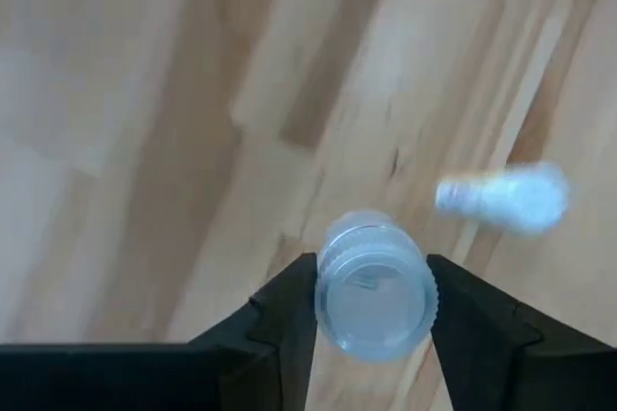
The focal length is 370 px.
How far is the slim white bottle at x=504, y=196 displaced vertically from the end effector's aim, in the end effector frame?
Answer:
A correction of 2.0 cm up.
